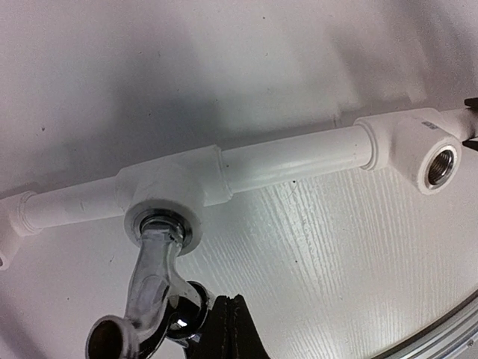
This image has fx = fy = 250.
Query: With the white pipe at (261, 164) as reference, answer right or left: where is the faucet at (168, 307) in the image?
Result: left
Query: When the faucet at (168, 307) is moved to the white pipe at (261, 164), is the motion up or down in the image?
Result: up
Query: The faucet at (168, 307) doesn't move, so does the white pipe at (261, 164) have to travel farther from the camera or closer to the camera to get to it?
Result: closer
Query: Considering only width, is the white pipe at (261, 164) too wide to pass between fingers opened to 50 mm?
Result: no
